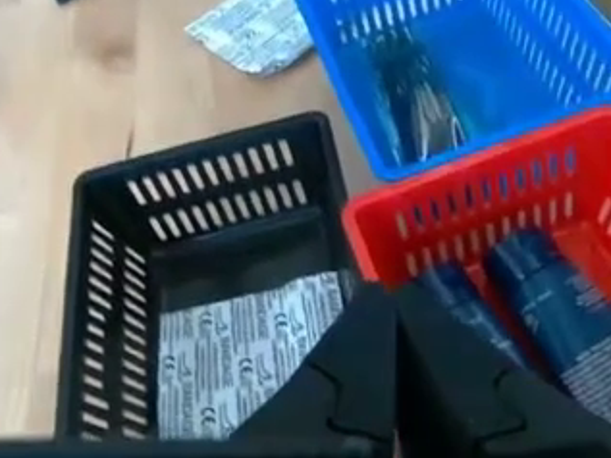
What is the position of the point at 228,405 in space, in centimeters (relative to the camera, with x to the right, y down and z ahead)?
(-3.0, 7.0, 25.3)

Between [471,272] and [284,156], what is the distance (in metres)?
0.095

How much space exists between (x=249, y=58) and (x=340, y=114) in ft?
0.244

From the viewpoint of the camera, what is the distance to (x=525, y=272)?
0.230m

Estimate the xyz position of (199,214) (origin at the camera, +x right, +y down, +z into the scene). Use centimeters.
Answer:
(-5.0, -0.7, 30.0)

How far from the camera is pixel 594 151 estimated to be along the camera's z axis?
0.766 ft

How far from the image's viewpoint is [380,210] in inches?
9.00

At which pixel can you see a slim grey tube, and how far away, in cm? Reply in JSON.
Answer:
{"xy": [409, 81], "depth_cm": 32.4}

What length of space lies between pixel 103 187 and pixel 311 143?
0.091 meters

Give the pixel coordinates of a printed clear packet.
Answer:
(241, 341)

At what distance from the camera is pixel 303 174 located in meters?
0.281

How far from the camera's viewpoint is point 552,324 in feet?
0.726

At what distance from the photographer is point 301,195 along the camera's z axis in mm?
291

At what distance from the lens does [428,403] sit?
77mm

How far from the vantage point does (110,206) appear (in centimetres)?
27.7

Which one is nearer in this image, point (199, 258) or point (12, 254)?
point (199, 258)

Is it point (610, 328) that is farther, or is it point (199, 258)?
point (199, 258)

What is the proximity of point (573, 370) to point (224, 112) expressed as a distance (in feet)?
0.741

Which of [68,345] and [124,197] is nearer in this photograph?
[68,345]
